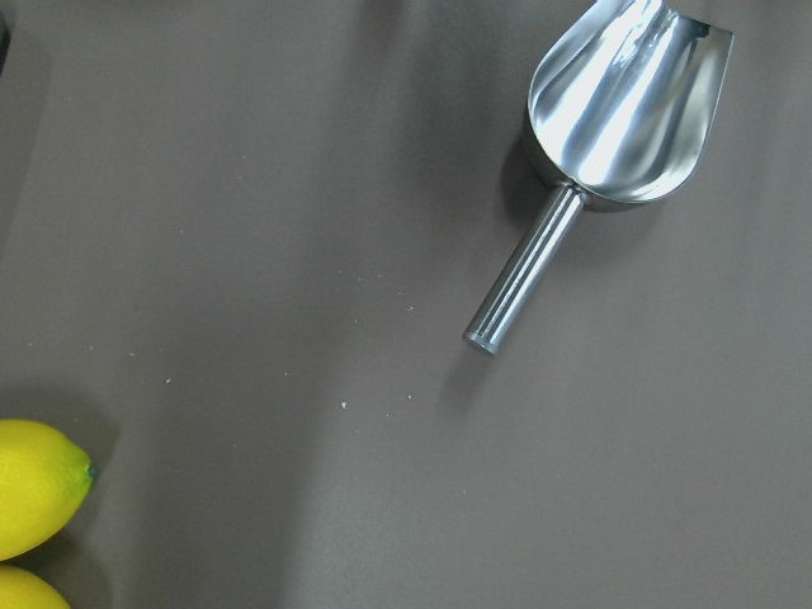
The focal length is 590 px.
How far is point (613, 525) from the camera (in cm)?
33.5
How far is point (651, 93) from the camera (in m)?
0.318
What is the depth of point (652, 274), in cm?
34.2
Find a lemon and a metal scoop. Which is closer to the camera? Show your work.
Lemon: pixel (32, 489), depth ≈ 27.4 cm
Metal scoop: pixel (622, 114), depth ≈ 31.6 cm
Compare the depths: 27.4 < 31.6
Answer: lemon
